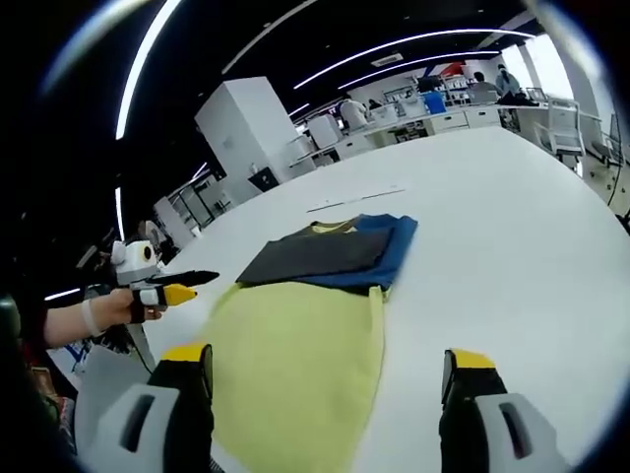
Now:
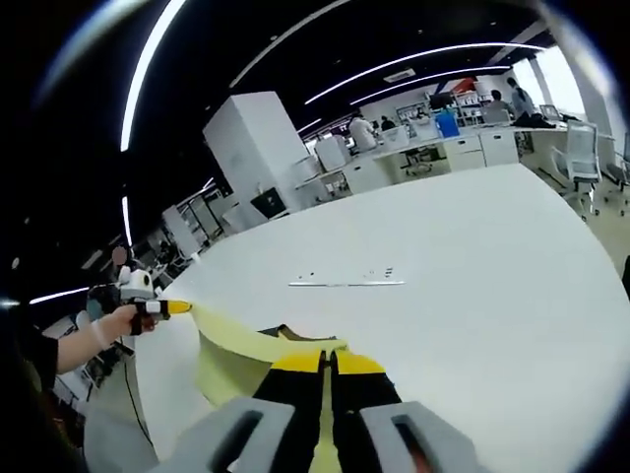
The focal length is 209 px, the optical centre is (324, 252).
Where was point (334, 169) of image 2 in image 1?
[326, 147]
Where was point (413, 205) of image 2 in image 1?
[406, 154]
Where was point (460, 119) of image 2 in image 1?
[448, 102]
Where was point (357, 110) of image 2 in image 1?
[345, 95]
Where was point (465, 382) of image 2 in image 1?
[470, 223]
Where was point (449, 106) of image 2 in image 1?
[437, 89]
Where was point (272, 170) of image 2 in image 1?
[265, 151]
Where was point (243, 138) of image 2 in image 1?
[237, 121]
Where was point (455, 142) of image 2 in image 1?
[441, 118]
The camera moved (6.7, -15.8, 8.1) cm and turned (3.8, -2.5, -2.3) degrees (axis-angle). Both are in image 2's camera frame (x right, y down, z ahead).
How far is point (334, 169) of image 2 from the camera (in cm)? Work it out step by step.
Same point in image 1: (326, 147)
Lens distortion: too large to triangulate
Depth ≈ 233.3 cm
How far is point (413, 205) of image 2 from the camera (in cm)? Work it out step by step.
Same point in image 1: (406, 154)
Lens distortion: too large to triangulate
Depth ≈ 58.6 cm
